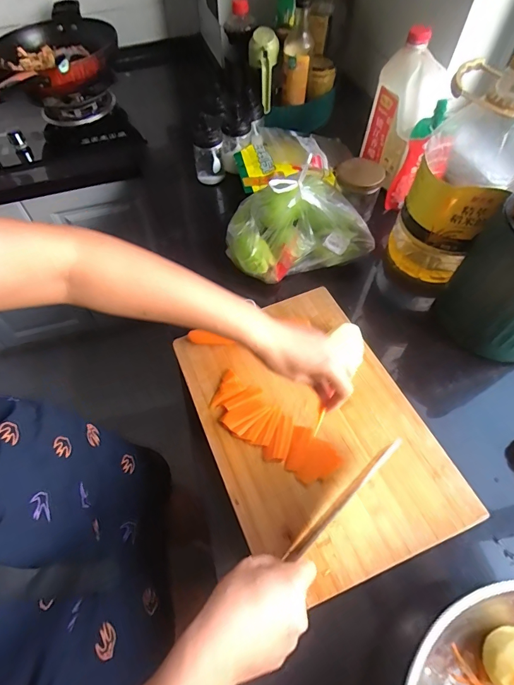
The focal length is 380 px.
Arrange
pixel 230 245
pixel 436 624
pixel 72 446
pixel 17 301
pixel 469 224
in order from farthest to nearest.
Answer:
pixel 230 245, pixel 469 224, pixel 72 446, pixel 436 624, pixel 17 301

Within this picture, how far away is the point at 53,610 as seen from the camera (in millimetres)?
404

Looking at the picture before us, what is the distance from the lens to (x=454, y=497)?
0.499 metres

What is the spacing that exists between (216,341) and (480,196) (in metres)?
0.415

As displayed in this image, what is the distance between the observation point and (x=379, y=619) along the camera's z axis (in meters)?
0.516

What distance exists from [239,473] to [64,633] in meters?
0.250

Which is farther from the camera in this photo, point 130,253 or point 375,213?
point 375,213

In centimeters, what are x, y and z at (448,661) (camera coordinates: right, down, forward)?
(18.9, 31.8, 43.8)

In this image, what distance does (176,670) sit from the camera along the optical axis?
0.303 meters

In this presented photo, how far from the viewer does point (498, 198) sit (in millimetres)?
529

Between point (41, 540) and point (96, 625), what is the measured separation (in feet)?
0.520

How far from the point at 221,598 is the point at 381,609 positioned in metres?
0.285

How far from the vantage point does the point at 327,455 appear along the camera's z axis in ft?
1.673

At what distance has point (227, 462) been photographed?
0.510 m

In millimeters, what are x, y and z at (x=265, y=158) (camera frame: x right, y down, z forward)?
(15, -376, 749)

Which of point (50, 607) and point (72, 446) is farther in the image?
point (72, 446)

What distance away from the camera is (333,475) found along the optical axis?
1.644ft

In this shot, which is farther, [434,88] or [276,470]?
[434,88]

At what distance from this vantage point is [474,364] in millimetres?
607

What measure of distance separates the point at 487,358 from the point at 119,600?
609mm

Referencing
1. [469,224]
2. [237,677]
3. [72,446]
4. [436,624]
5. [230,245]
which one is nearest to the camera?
[237,677]

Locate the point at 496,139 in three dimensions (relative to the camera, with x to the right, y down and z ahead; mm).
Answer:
(298, -258, 489)

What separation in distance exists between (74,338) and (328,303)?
1.018m
